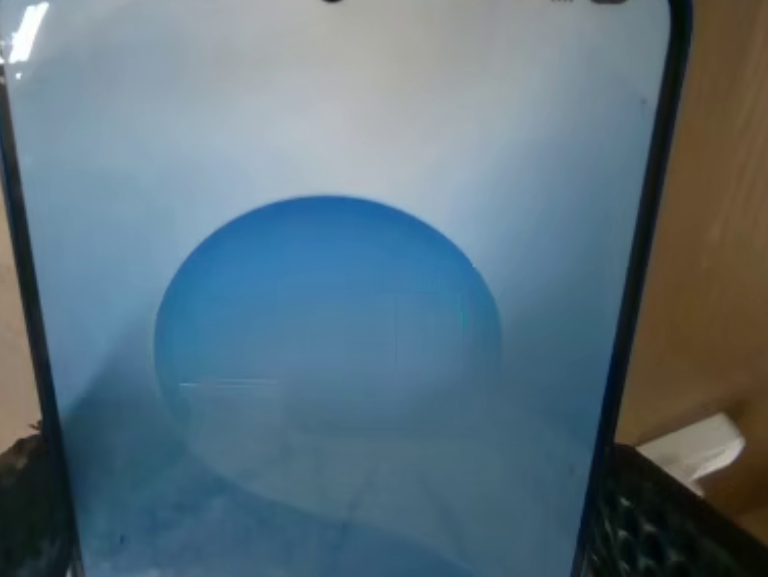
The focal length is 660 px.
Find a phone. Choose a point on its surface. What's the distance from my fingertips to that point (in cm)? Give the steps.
Where the fingertips would meet: at (336, 478), depth ≈ 9.5 cm
Phone: at (335, 121), depth ≈ 7.5 cm
Forward = object depth − fingertip depth = 7.5 − 9.5 = -2.0 cm
Right of the fingertips ≈ 0.0 cm
Down from the fingertips ≈ -4.8 cm
Total distance = √(forward² + right² + down²) = √((-2.0)² + 0.0² + (-4.8)²) = 5.2 cm
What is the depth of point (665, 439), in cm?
52.4
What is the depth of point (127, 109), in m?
0.07
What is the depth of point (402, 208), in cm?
7.9
